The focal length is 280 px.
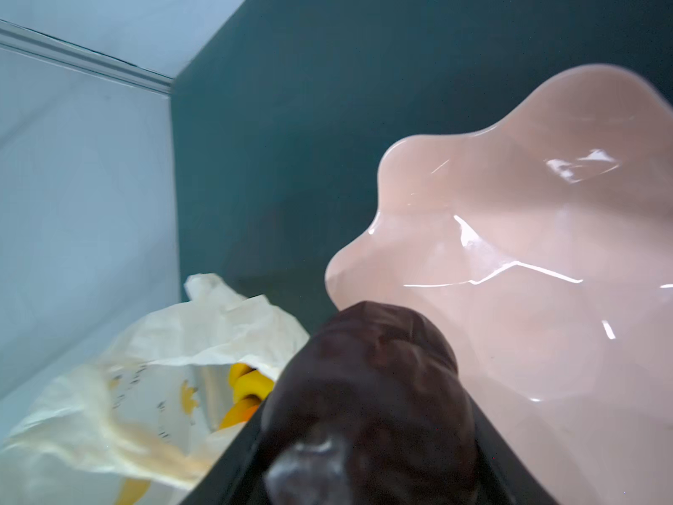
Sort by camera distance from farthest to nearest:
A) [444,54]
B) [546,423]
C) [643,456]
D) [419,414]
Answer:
[444,54] > [546,423] > [643,456] > [419,414]

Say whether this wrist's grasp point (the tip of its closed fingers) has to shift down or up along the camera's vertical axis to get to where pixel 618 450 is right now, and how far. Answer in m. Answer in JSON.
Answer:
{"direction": "down", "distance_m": 0.043}

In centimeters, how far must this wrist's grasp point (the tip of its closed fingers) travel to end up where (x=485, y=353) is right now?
13.4

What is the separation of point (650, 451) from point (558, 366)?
4.6 centimetres

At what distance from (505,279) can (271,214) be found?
0.30m

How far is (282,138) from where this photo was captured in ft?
1.21

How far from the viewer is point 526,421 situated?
0.17 m

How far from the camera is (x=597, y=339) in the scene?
145mm

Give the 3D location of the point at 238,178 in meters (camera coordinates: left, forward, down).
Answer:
(0.151, 0.452, -0.108)

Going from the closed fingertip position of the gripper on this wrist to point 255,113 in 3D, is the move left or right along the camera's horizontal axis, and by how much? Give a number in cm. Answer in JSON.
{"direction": "left", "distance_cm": 12.0}

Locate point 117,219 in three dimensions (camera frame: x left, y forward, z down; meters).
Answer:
(0.461, 0.632, -0.065)

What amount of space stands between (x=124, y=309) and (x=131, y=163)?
29.4cm

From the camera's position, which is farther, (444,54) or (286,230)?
(286,230)

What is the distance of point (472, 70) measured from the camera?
199 millimetres

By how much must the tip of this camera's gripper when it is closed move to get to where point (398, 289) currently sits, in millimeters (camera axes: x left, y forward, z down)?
(-42, 125, -22)

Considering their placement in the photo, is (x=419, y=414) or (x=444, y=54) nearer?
(x=419, y=414)

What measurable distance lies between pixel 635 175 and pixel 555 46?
9.3cm

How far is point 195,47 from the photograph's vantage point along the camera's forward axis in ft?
1.89

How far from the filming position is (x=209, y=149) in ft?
1.71

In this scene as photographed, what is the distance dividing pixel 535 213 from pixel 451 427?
0.485ft

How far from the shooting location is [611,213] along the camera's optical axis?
136mm

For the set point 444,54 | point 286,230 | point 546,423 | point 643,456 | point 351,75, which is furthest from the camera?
point 286,230

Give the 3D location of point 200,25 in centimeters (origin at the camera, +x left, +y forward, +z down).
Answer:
(24.3, 51.9, -38.0)

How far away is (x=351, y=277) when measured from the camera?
0.22 metres

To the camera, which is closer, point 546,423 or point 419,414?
point 419,414

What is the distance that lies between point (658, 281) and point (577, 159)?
0.07 m

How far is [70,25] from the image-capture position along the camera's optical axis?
0.53 metres
